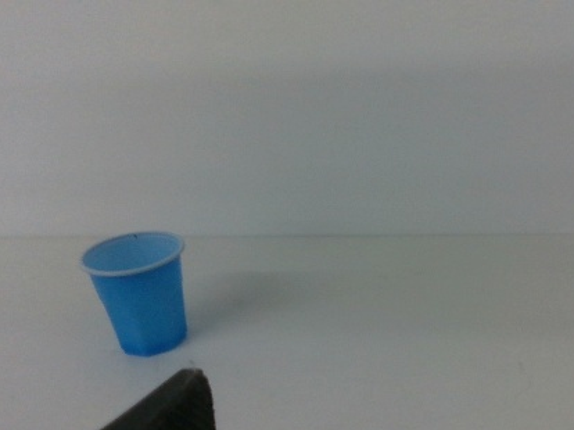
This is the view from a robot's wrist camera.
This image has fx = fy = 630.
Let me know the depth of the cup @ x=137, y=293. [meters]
Close to 0.44 m.
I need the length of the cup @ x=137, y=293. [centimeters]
That's around 10 cm.
